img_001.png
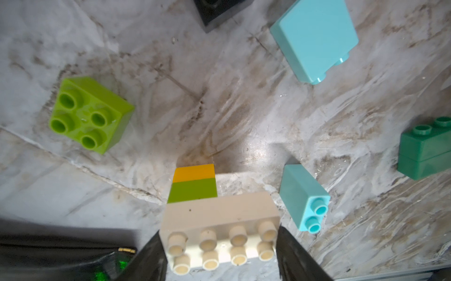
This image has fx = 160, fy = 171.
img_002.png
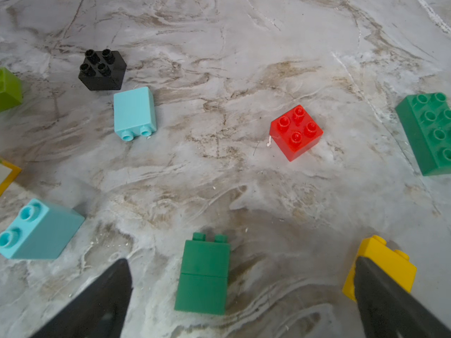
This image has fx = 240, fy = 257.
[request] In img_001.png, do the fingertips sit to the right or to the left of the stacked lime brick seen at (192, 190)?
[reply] right
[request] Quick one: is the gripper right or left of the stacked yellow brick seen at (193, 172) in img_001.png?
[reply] right
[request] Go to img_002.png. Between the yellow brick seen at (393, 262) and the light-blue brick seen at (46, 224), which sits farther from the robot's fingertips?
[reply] the light-blue brick
